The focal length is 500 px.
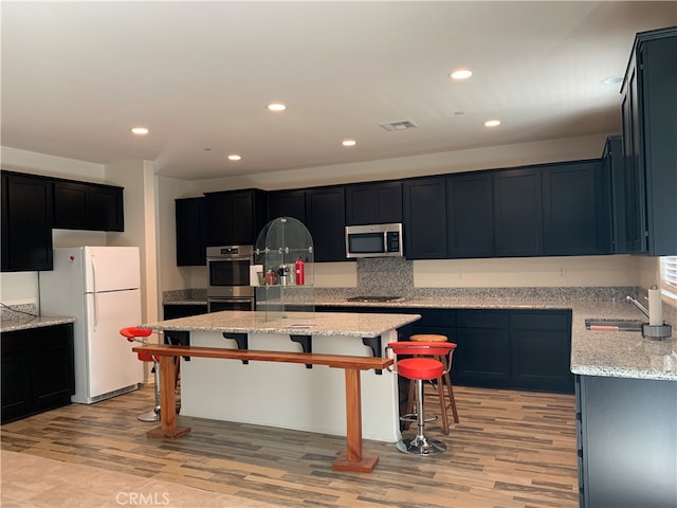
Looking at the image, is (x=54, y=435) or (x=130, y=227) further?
(x=130, y=227)

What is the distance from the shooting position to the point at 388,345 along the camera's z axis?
3.70 metres

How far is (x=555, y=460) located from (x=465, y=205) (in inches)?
118

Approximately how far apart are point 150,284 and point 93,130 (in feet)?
6.74

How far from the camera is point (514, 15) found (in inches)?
103

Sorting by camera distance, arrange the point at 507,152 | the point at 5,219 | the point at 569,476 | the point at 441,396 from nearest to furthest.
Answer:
the point at 569,476 → the point at 441,396 → the point at 5,219 → the point at 507,152

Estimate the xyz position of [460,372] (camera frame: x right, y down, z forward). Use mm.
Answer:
(1316, 1270, 5426)

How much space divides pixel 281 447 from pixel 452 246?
303 centimetres

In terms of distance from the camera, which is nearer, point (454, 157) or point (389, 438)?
point (389, 438)

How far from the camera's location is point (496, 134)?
5.21 meters

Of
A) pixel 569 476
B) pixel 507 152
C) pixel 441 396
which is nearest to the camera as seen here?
pixel 569 476

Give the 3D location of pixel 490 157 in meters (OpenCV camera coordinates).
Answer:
(1.76, -1.12, 5.83)

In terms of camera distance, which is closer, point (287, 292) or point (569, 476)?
point (569, 476)

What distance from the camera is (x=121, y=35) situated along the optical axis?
270 cm

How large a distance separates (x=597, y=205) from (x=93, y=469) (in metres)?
4.91

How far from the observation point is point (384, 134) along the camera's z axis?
5.05 metres

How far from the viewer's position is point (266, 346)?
4250 mm

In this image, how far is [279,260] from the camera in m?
4.34

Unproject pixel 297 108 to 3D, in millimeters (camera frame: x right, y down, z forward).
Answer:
(-329, -1174, 4066)

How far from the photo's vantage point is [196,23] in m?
2.58

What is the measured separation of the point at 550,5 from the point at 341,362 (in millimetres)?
2477

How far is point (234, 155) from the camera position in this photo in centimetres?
577

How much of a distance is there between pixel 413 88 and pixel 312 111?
902mm
